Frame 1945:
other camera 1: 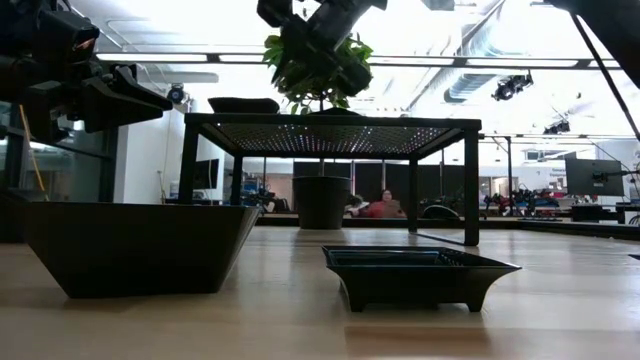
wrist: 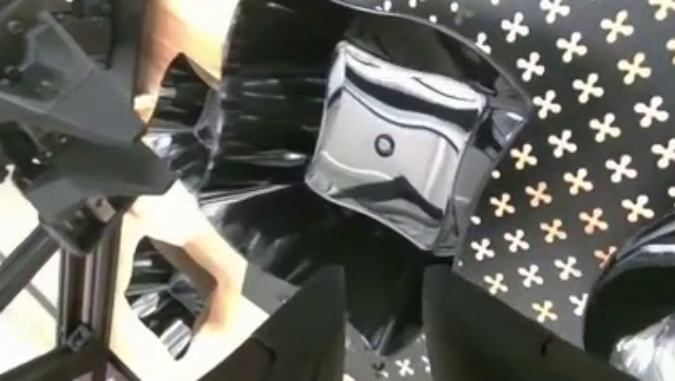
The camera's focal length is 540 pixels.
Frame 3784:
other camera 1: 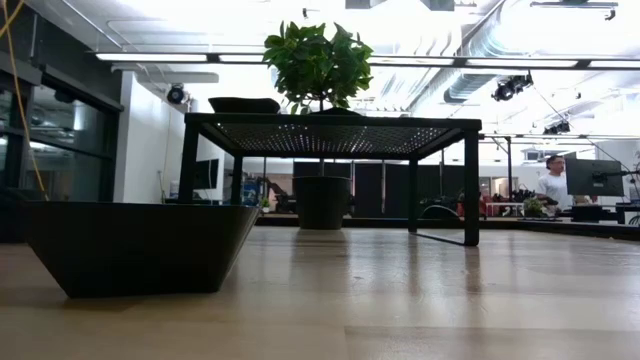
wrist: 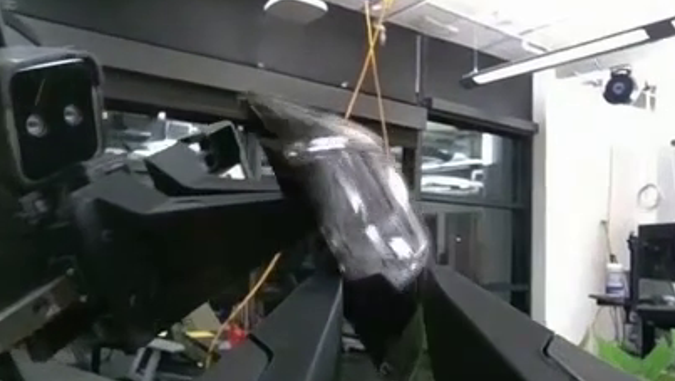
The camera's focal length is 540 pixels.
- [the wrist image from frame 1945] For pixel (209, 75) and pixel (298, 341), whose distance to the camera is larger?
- Pixel (209, 75)
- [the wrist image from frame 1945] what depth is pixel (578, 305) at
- 0.150m
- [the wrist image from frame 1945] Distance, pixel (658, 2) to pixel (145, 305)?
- 0.461m
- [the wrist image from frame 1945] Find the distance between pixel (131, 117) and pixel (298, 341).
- 0.164m
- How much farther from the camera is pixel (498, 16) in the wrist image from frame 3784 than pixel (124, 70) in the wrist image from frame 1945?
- 3.278m
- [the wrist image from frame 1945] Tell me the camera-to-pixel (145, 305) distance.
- 0.485m
